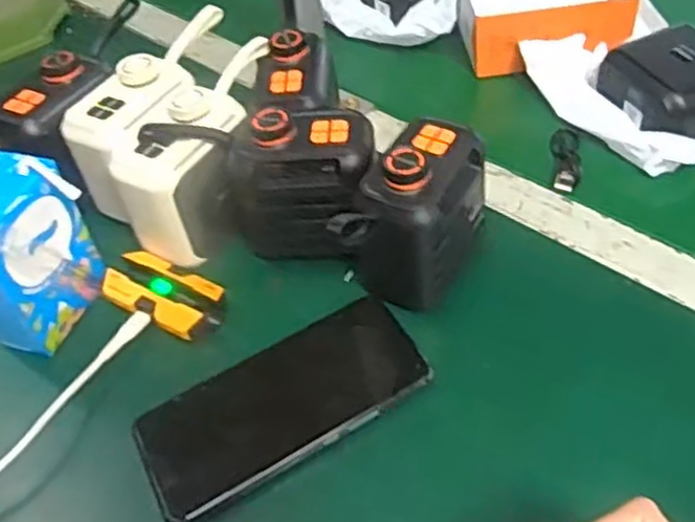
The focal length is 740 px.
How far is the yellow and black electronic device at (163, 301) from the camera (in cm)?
46.5
